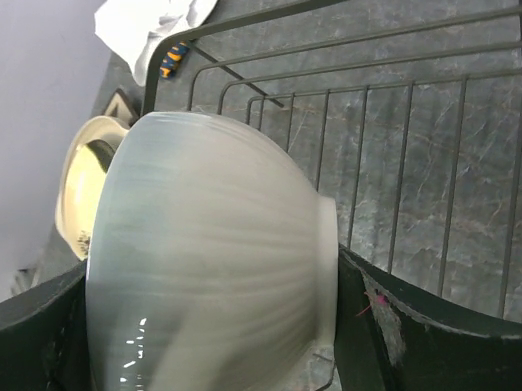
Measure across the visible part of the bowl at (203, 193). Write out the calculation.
Real size: about 7.0 cm
Edge pixels: (86, 272), (337, 272)
Apparent size = 337 - 86 = 251 px
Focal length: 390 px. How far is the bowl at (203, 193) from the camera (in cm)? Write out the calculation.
Distance from the camera = focal length * real size / apparent size = 390 * 7.0 / 251 = 10.9 cm
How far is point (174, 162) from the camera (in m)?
0.108
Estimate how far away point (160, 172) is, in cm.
10.5
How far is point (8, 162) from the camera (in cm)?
62.0
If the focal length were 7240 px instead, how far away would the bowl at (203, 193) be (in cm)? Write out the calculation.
Distance from the camera = focal length * real size / apparent size = 7240 * 7.0 / 251 = 201.9 cm
